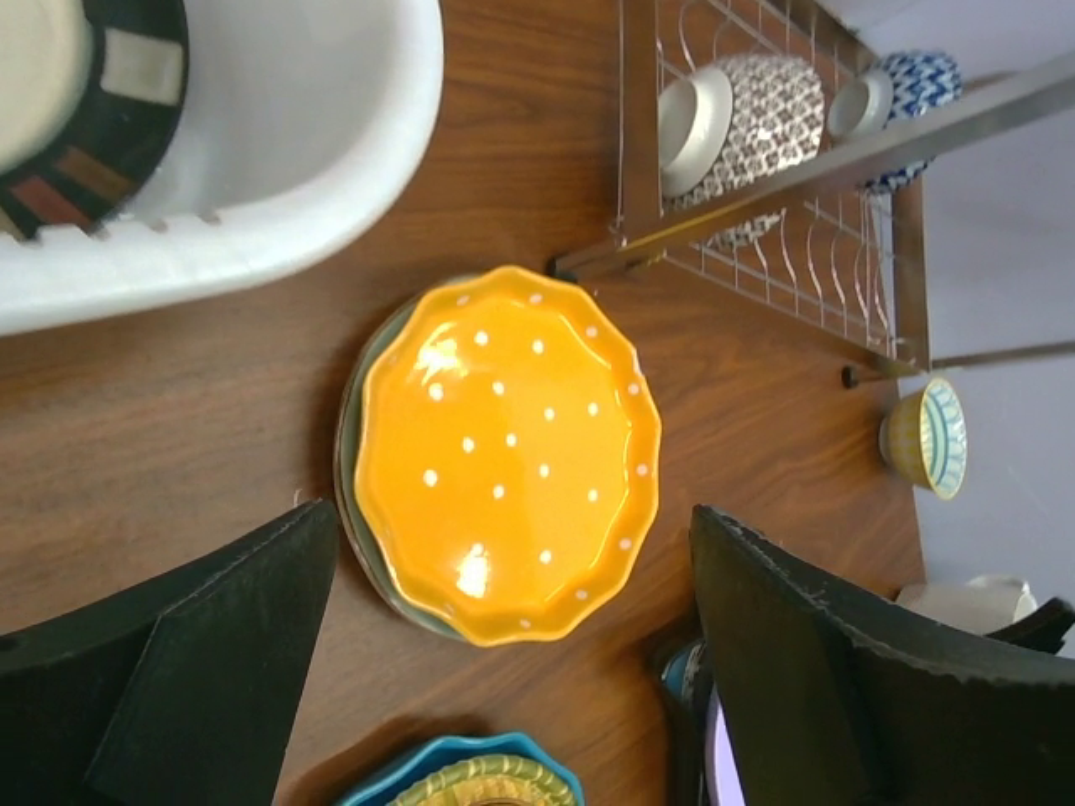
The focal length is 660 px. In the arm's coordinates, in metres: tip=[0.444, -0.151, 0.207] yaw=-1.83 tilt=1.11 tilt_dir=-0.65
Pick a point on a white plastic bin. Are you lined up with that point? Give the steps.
White plastic bin: pixel (304, 133)
Spot straight below the gripper: (270, 506)
Gap right in the picture ≈ -0.026 m (measured parallel to the ground, though from here the point appears right of the landing spot)
Gap up in the picture ≈ 0.124 m
Picture right, in the arm's axes = (cos(yaw), sin(yaw)) = (cos(-1.83), sin(-1.83)) = (-0.256, -0.967)
Picture up, in the arm's axes = (-sin(yaw), cos(yaw)) = (0.967, -0.256)
Move = gap right × picture right + gap up × picture up = -0.026 × (-0.256, -0.967) + 0.124 × (0.967, -0.256) = (0.127, -0.007) m
New position = tip + move = (0.444, -0.151) + (0.127, -0.007) = (0.571, -0.158) m
Length of the move = √(0.127² + (-0.007)²) = 0.127 m
Lined up (within 0.02 m)? 0.127 ≥ 0.02, so no
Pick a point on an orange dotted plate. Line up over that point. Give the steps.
Orange dotted plate: pixel (506, 474)
Spot straight below the gripper: (270, 506)
Gap right in the picture ≈ 0.113 m
Gap up in the picture ≈ 0.016 m
Picture right, in the arm's axes = (cos(yaw), sin(yaw)) = (cos(-1.83), sin(-1.83)) = (-0.256, -0.967)
Picture up, in the arm's axes = (-sin(yaw), cos(yaw)) = (0.967, -0.256)
Move = gap right × picture right + gap up × picture up = 0.113 × (-0.256, -0.967) + 0.016 × (0.967, -0.256) = (-0.013, -0.113) m
New position = tip + move = (0.444, -0.151) + (-0.013, -0.113) = (0.431, -0.264) m
Length of the move = √((-0.013)² + (-0.113)²) = 0.114 m
Lined up to begin with (within 0.02 m)? 0.114 ≥ 0.02, so no
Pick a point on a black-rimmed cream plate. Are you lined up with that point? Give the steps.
Black-rimmed cream plate: pixel (91, 68)
Spot straight below the gripper: (270, 506)
Gap right in the picture ≈ -0.083 m
Gap up in the picture ≈ 0.165 m
Picture right, in the arm's axes = (cos(yaw), sin(yaw)) = (cos(-1.83), sin(-1.83)) = (-0.256, -0.967)
Picture up, in the arm's axes = (-sin(yaw), cos(yaw)) = (0.967, -0.256)
Move = gap right × picture right + gap up × picture up = -0.083 × (-0.256, -0.967) + 0.165 × (0.967, -0.256) = (0.181, 0.038) m
New position = tip + move = (0.444, -0.151) + (0.181, 0.038) = (0.625, -0.113) m
Length of the move = √(0.181² + 0.038²) = 0.185 m
Lined up (within 0.02 m)? 0.185 ≥ 0.02, so no
